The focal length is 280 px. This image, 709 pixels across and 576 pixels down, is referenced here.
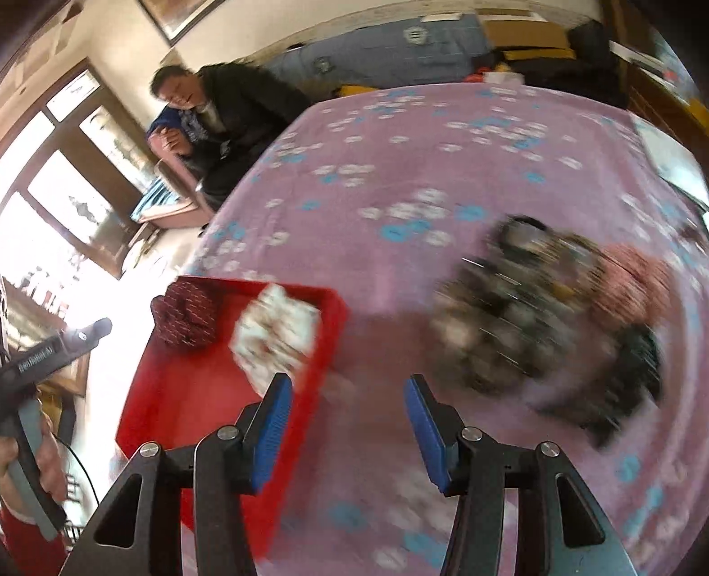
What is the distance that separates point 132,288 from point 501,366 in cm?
311.0

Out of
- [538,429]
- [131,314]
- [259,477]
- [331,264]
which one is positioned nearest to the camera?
[259,477]

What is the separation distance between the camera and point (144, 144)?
2423 mm

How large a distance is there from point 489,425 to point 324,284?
0.186 meters

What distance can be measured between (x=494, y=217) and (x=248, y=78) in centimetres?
118.8

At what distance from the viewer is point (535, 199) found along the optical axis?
23.3 centimetres

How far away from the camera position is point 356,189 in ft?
1.058

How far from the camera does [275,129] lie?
109.6 cm

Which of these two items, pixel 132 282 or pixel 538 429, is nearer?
pixel 538 429

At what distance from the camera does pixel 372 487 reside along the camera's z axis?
15.2 cm

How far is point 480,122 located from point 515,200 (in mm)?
188

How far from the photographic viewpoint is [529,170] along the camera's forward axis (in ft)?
0.840

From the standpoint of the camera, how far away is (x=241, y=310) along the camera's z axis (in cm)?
27.0

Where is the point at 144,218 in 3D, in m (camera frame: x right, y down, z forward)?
(-2.134, -0.758, 2.179)

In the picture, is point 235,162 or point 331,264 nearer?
point 331,264

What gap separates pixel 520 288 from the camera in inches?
5.89

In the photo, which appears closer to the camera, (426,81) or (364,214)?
(364,214)

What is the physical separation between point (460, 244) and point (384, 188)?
12.2cm

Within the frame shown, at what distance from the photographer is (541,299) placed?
153mm

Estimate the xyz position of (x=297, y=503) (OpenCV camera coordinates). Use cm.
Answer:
(-4.2, 16.0, 15.7)

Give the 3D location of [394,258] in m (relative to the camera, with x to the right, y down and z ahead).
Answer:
(0.036, -0.027, 0.249)

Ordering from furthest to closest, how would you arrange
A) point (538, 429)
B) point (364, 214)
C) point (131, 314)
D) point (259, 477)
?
point (131, 314) → point (364, 214) → point (538, 429) → point (259, 477)

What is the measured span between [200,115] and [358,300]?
4.191 feet
